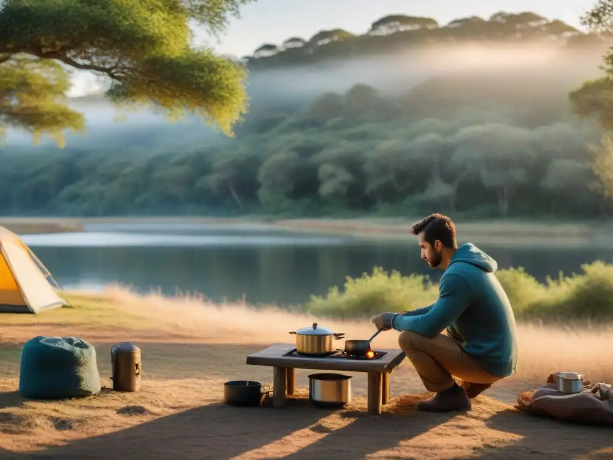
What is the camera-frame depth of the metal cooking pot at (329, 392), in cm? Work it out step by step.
Edges: (308, 389), (351, 389)
True size across the view: about 28.9 cm
Apparent size = 351 - 308 = 43 px
Focal length: about 740 px
Distance from the camera = focal length * true size / apparent size = 740 * 28.9 / 43 = 497.3 cm
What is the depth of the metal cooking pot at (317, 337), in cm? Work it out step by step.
Edges: (289, 333), (344, 333)
True size across the view: about 36.6 cm
Apparent size = 344 - 289 = 55 px
Distance from the camera = focal length * true size / apparent size = 740 * 36.6 / 55 = 492.4 cm
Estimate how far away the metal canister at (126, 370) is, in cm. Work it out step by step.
Edges: (126, 342), (126, 391)
True size across the view: about 36.3 cm
Apparent size = 391 - 342 = 49 px
Distance from the camera = focal length * true size / apparent size = 740 * 36.3 / 49 = 548.2 cm
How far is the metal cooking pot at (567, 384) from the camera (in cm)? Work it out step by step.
Edges: (556, 383), (582, 383)
True size across the view: about 17.4 cm
Apparent size = 582 - 556 = 26 px
Distance from the camera = focal length * true size / apparent size = 740 * 17.4 / 26 = 495.2 cm
